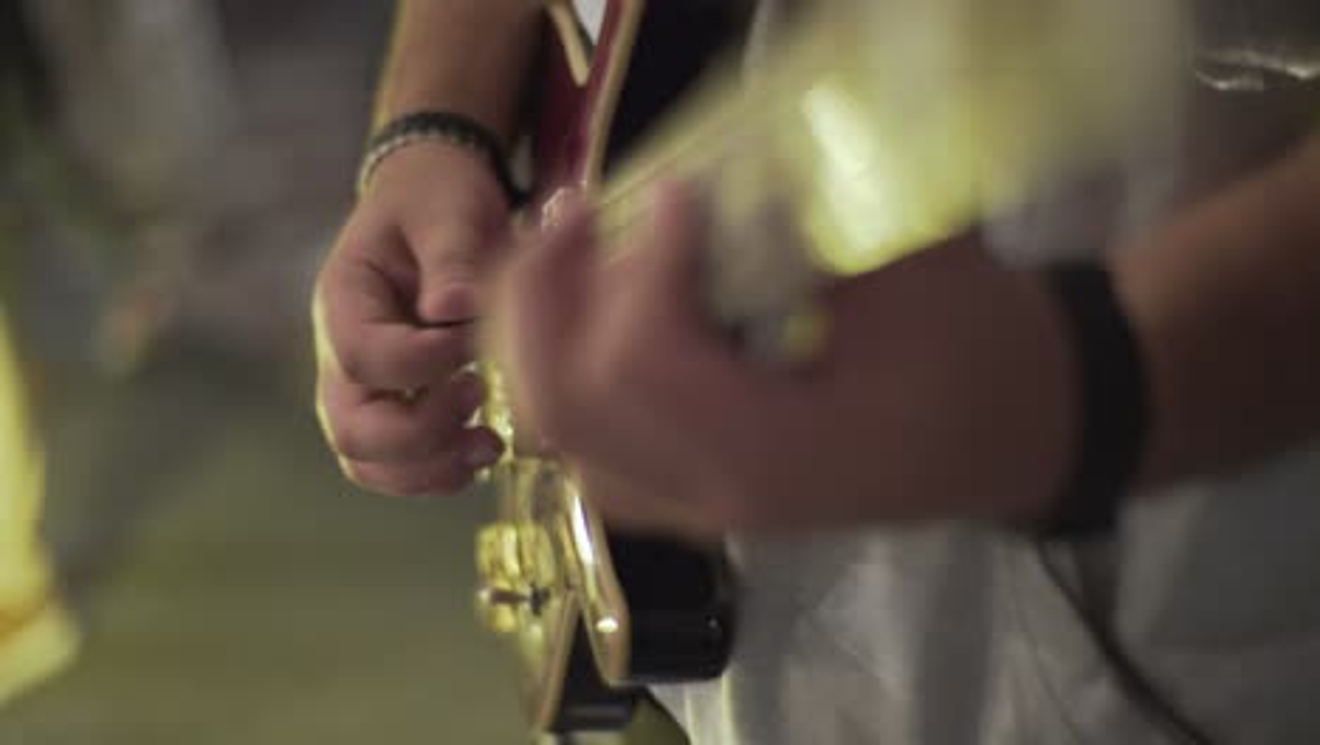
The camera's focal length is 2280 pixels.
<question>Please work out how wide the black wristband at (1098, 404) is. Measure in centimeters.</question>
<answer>Close to 1.7 centimeters.</answer>
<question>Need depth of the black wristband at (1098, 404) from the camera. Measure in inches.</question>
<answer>It's about 21.0 inches away.</answer>
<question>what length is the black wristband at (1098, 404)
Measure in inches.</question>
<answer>2.5 inches or so.</answer>
